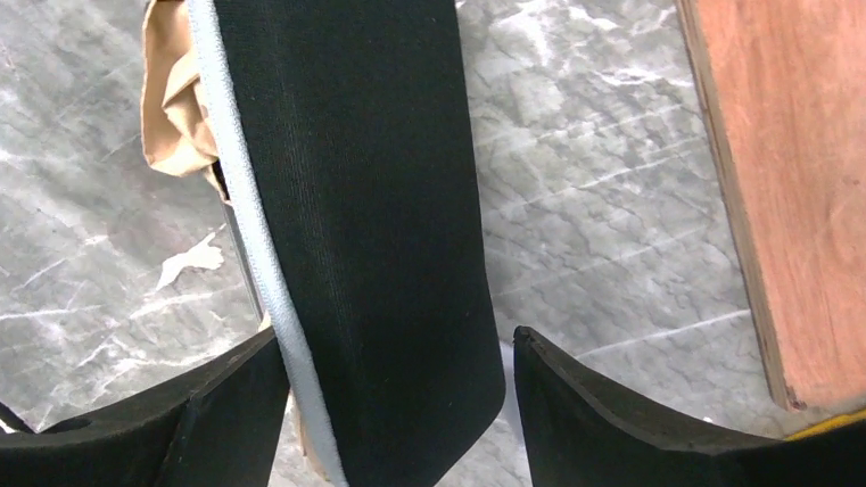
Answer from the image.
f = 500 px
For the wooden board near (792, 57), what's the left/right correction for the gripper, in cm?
13.9 centimetres right
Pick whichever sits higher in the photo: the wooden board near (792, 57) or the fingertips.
the wooden board near (792, 57)
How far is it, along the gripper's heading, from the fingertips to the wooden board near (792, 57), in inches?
3.6 inches
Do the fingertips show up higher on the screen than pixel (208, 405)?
yes
